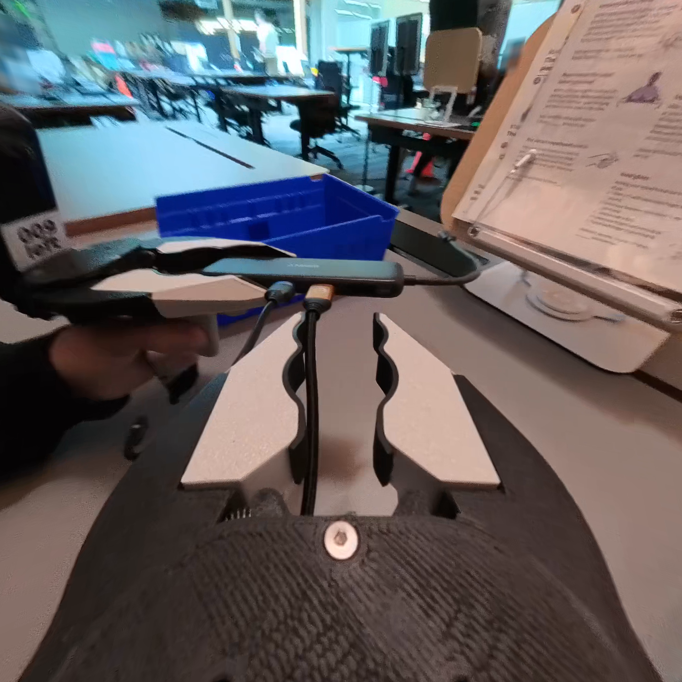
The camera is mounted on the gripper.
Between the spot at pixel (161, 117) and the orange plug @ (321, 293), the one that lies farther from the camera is the spot at pixel (161, 117).
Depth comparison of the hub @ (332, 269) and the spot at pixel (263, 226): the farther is the spot at pixel (263, 226).
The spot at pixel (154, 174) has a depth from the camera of 75.7 centimetres.
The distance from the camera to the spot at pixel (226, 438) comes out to 7.2 centimetres.
